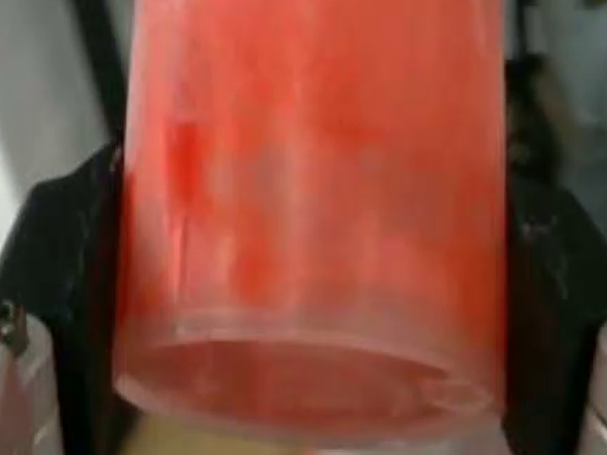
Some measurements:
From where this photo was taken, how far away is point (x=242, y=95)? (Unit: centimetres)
~9.2 cm

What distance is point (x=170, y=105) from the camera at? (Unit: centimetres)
~9.7 cm

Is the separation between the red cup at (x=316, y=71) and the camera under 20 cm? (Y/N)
Y

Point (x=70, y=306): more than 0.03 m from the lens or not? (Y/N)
Y

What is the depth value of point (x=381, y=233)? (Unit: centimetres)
~9.0 cm

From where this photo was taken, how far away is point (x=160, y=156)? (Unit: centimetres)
~9.7 cm

